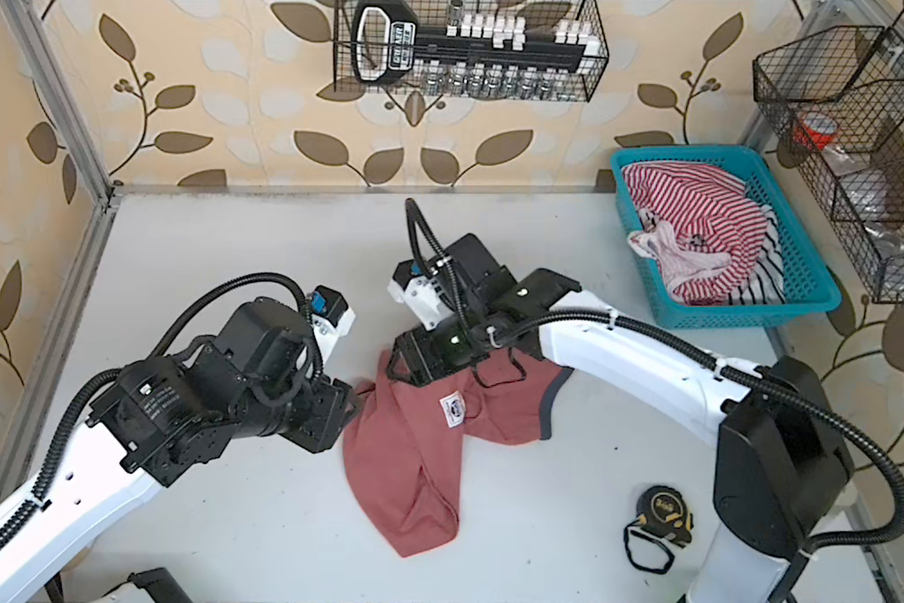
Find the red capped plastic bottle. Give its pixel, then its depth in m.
(878, 197), 0.803 m
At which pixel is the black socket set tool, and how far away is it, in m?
(469, 55), 0.863 m
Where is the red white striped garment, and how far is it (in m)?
(711, 212), 1.065 m
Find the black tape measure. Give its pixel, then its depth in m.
(643, 530), 0.835 m
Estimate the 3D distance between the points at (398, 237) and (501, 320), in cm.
18.1
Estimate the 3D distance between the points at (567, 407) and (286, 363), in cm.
56.7
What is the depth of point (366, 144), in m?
1.18
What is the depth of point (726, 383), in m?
0.50
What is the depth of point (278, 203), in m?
1.22
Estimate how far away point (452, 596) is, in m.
0.80
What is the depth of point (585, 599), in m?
0.79
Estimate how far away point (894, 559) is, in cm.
86.3
